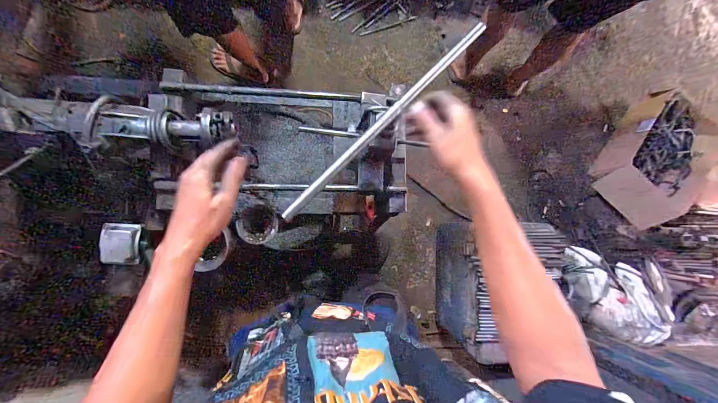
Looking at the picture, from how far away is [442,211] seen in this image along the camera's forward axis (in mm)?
673

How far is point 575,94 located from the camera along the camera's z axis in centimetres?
158.9

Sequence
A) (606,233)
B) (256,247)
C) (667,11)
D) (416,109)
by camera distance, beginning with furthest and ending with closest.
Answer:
(667,11)
(606,233)
(256,247)
(416,109)

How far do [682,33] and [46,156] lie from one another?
302.1 cm

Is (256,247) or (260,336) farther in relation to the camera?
(256,247)

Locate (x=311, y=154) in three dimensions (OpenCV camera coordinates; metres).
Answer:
(-0.178, -0.178, 1.152)

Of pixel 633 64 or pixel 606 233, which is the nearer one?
pixel 606 233

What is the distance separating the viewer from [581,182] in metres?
1.565

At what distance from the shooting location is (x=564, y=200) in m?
1.527

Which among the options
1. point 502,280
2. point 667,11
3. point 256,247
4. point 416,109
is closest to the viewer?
point 502,280

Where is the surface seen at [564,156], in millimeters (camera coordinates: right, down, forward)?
(1055, -232, 1575)

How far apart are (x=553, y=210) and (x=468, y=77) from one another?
788 millimetres

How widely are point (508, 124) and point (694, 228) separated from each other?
1.091 metres

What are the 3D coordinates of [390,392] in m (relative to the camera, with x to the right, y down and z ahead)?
(0.029, 0.177, 0.284)

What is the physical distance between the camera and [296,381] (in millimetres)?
316

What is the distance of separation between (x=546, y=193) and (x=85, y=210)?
175.8 centimetres

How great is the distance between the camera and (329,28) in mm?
1418

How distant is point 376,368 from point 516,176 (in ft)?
5.004

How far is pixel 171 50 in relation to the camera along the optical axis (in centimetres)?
143.4

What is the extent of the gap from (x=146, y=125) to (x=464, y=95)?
1483 millimetres

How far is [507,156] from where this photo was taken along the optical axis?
5.192 feet

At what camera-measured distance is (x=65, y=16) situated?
124.7 cm
